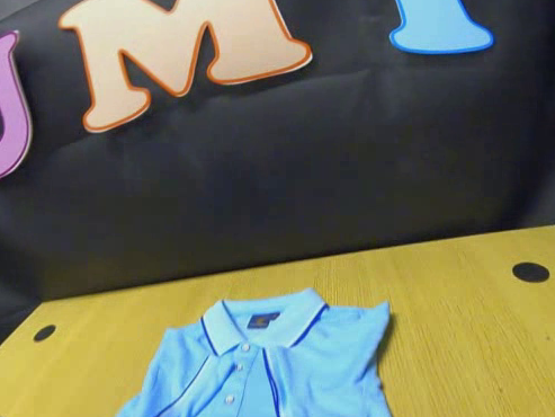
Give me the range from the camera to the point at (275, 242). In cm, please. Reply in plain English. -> That's 56.0 cm.
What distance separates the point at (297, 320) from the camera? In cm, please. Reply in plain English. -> I'd say 41.6 cm.
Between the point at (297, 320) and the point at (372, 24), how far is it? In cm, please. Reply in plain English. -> Close to 48.0 cm.
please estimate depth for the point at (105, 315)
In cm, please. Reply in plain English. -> Approximately 53.6 cm.
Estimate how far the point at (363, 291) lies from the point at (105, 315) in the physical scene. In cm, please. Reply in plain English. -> ~42.3 cm
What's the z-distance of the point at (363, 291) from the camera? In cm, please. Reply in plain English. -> The camera is 45.1 cm from the point at (363, 291).
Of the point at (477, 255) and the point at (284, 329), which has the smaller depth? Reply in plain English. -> The point at (284, 329) is nearer.
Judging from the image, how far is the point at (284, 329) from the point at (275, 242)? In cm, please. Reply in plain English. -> It's about 18.6 cm.
